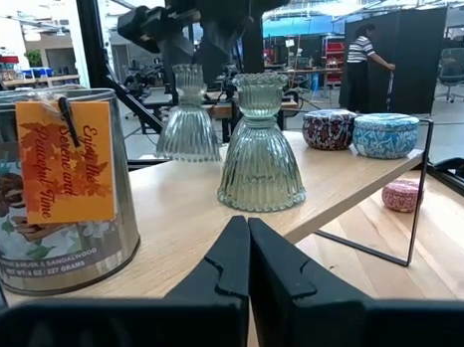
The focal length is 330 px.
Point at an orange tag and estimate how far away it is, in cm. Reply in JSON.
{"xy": [68, 178], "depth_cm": 13.0}
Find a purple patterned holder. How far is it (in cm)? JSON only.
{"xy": [327, 128], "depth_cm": 38.3}
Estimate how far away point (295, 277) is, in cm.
6.6
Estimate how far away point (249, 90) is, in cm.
23.1
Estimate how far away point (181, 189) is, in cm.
28.3
